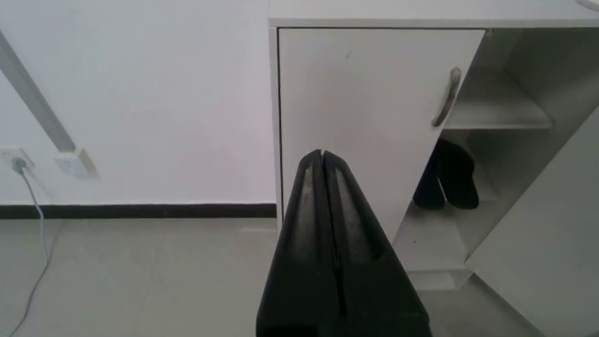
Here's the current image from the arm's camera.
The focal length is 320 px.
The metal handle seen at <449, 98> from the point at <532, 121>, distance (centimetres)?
28.9 cm
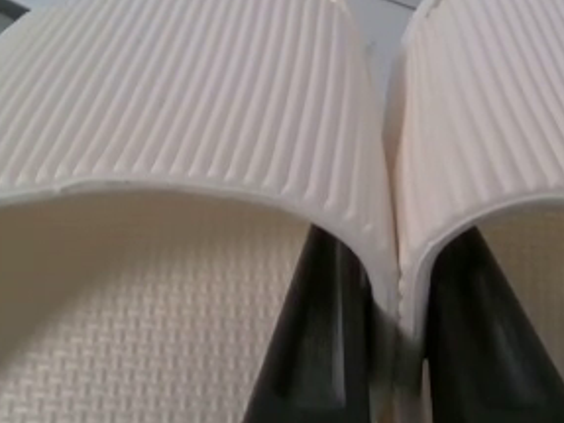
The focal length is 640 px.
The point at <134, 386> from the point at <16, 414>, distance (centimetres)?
3.5 cm
